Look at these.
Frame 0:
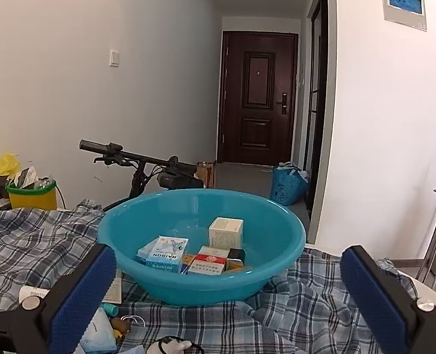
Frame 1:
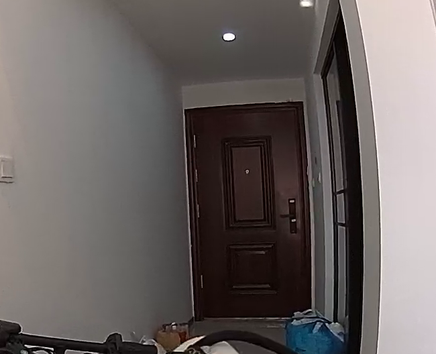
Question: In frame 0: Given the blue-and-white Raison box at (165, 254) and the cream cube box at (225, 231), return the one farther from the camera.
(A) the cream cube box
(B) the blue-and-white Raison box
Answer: A

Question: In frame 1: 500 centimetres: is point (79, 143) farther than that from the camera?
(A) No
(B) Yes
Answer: A

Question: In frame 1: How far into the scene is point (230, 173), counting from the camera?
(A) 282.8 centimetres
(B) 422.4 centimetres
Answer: B

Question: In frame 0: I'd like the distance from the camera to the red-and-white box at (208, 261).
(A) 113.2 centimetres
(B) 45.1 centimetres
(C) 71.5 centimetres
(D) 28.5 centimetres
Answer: B

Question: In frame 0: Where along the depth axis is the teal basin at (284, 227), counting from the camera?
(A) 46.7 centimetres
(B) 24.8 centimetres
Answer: A

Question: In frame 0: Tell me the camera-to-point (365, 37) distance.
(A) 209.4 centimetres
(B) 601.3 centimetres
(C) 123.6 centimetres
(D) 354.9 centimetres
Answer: C

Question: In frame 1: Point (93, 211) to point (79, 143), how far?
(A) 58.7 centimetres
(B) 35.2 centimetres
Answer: B

